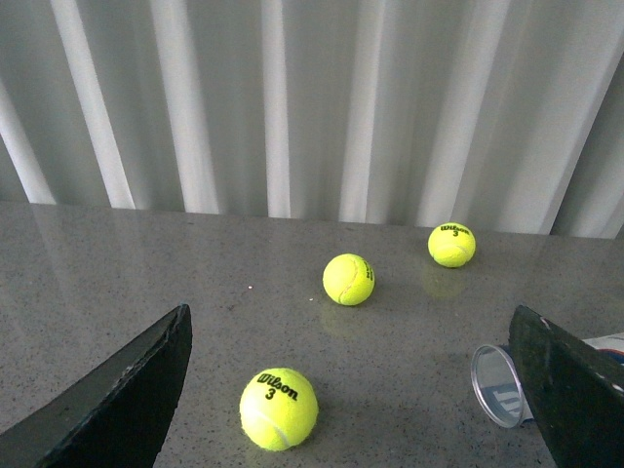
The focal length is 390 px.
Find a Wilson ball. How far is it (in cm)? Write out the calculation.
Position in the image: (277, 408)
Edges: (239, 409), (319, 409)
Apparent span = 319 − 239 = 80 px
Real span ≈ 6.9 cm
Distance from the camera = focal length × real span / apparent span = 390 × 6.9 / 80 = 33.6 cm
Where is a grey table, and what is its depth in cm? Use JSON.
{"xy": [117, 264], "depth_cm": 57.2}
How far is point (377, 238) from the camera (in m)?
0.679
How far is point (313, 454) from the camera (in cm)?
34.0
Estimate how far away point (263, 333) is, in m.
0.465
